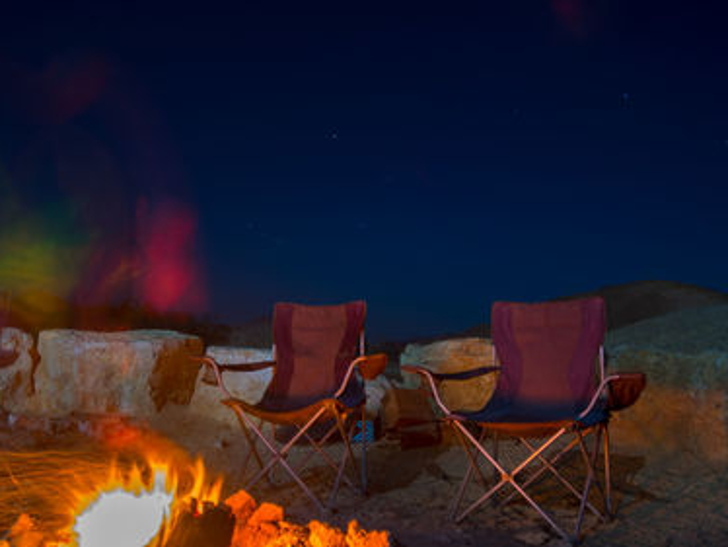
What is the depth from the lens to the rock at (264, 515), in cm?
193.8
